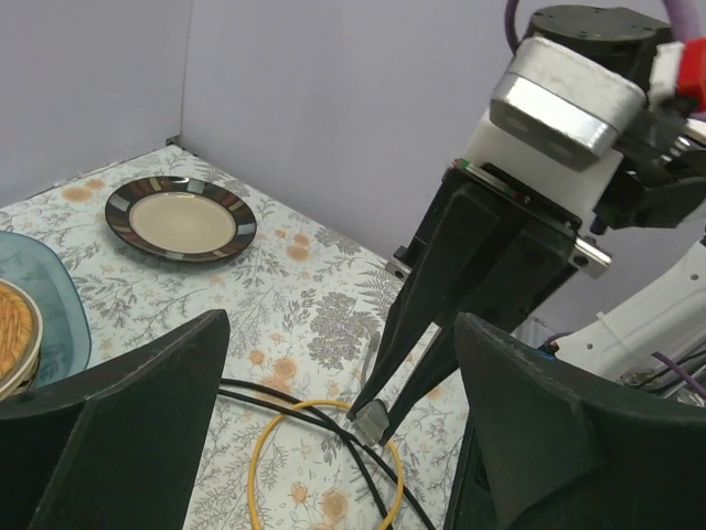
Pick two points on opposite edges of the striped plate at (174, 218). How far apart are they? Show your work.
Real size: about 22.1 cm
Opposite edges: (106, 219), (255, 219)
Size in pixels = 255 - 106 = 149 px
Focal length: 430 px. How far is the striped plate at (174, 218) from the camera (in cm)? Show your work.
Depth = focal length * real size / size in pixels = 430 * 22.1 / 149 = 63.8 cm
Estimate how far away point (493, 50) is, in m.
0.621
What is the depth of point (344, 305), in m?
0.677
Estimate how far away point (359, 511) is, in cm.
44.3
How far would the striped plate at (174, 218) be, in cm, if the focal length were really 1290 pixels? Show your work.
Depth = focal length * real size / size in pixels = 1290 * 22.1 / 149 = 191.3 cm
